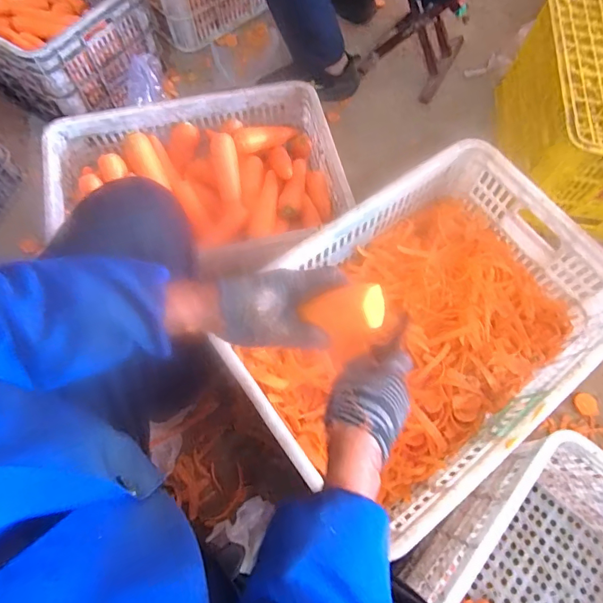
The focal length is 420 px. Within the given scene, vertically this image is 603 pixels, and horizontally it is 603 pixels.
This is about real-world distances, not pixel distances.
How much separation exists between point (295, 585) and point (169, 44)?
138.3cm

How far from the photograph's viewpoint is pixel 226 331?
1.357 ft

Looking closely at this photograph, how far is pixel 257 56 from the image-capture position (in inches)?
52.92

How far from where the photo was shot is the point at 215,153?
2.689 ft

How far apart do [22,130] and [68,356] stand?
1.089 metres

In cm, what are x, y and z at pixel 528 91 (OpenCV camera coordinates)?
(63.0, -58.0, 110.9)

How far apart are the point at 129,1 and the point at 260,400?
3.224ft

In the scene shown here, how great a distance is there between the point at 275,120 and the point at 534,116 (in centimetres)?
69.9

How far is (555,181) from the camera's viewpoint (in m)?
0.934

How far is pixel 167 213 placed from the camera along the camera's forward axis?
554 millimetres

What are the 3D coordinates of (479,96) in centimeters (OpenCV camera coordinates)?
(56.2, -64.3, 127.1)

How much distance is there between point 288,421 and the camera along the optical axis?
2.250ft

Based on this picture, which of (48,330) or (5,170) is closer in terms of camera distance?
(48,330)

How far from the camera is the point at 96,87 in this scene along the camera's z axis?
1062mm

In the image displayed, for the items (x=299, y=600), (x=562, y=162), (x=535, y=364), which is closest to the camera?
(x=299, y=600)

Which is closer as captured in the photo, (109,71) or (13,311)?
(13,311)

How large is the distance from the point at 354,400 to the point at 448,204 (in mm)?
611

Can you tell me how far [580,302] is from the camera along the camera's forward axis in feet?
2.559

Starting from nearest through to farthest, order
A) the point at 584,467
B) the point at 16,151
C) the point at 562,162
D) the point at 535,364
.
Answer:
the point at 584,467, the point at 535,364, the point at 562,162, the point at 16,151

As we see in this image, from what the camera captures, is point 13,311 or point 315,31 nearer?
point 13,311

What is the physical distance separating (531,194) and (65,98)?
3.440 feet

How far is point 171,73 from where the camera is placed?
1222 millimetres

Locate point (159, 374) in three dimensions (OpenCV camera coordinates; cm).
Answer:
(-24.0, 12.5, 74.5)
